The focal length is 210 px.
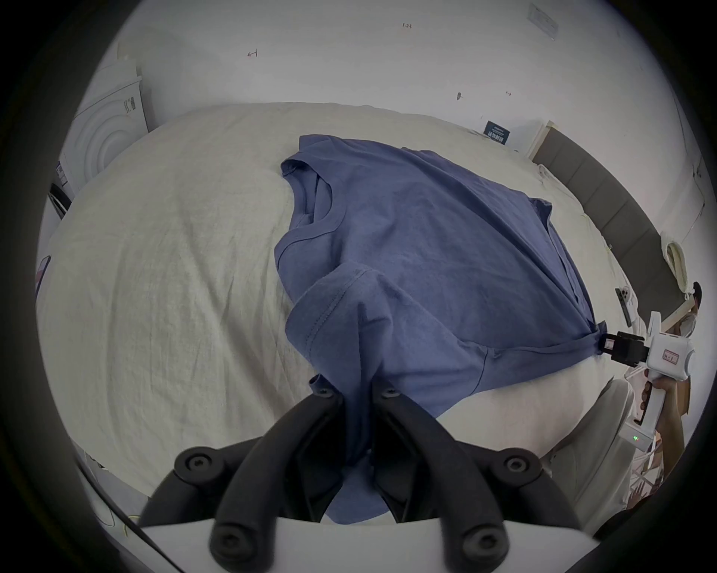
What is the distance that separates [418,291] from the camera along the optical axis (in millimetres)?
209

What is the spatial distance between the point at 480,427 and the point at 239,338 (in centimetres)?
24.0

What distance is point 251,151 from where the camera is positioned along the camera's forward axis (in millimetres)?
313

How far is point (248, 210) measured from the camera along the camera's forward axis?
23.2 cm

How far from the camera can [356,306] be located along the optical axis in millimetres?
113

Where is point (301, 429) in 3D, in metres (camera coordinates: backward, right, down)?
(-0.062, -0.020, 0.050)

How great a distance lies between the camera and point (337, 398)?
8.6cm

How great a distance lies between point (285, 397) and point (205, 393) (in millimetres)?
69

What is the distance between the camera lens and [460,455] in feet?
0.151

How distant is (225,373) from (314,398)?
10.6 centimetres

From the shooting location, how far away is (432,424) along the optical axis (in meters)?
0.064

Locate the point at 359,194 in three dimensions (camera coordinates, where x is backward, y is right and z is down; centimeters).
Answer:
(-26.4, 0.1, -12.4)

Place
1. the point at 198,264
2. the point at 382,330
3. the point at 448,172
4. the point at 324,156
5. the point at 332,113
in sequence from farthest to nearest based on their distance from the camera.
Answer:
1. the point at 332,113
2. the point at 448,172
3. the point at 324,156
4. the point at 198,264
5. the point at 382,330

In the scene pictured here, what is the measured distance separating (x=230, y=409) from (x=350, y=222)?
0.221m

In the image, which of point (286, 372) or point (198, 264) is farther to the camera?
point (198, 264)

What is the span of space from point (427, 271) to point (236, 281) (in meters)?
0.198

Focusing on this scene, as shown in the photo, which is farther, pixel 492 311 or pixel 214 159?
pixel 214 159

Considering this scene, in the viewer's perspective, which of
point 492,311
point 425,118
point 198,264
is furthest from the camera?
point 425,118

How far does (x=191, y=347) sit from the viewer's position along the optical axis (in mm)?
142

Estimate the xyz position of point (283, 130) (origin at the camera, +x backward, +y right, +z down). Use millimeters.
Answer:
(-392, -180, -373)

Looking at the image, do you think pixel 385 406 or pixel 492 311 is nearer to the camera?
pixel 385 406

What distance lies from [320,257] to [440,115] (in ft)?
3.657

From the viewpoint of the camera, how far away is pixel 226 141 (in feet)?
1.100
